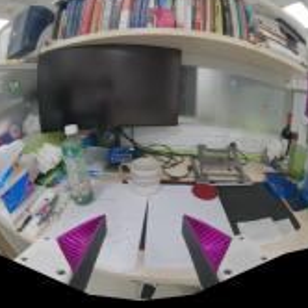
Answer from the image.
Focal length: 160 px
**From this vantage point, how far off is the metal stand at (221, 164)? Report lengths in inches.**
23.3 inches

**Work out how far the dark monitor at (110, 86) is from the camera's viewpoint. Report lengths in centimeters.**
53.7 centimeters

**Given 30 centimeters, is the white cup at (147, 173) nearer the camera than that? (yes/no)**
No

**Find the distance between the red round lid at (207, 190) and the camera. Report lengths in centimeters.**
48.7 centimeters

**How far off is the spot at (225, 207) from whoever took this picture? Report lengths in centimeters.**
41.6 centimeters

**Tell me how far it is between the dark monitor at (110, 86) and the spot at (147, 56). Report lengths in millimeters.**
177 millimeters

